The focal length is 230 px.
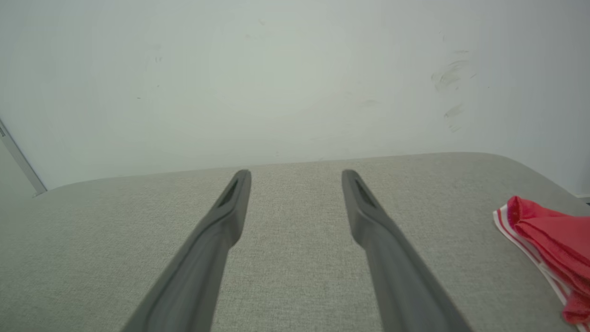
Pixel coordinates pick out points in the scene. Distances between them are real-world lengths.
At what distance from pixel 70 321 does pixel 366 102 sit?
647 mm

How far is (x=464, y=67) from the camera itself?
53.6 centimetres

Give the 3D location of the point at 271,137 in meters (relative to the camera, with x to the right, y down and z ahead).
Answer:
(-0.069, -0.083, 0.670)

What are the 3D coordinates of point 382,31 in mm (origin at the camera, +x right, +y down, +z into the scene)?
(201, -308, 522)

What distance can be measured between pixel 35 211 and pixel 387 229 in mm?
679

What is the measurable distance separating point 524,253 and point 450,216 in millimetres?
75

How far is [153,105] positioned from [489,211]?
79.4cm

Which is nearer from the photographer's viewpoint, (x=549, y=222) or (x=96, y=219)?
(x=549, y=222)

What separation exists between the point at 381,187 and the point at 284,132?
14.60 inches

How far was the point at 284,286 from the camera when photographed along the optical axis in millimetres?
223

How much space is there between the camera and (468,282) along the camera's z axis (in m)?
0.21

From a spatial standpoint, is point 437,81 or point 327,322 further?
point 437,81

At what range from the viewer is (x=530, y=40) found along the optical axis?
0.49 metres

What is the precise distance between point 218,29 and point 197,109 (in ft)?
0.72

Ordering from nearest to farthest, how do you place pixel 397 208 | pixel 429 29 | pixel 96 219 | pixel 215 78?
pixel 397 208
pixel 96 219
pixel 429 29
pixel 215 78

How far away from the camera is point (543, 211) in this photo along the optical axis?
22.9 cm

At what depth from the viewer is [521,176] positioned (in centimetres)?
35.0

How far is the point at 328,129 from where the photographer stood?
64.2cm

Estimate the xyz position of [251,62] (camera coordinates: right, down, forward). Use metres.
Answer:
(-0.111, -0.262, 0.583)

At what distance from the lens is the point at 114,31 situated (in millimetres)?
581

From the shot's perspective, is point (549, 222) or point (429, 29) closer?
point (549, 222)

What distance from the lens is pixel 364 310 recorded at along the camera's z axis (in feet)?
0.64

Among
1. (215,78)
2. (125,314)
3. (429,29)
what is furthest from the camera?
(215,78)
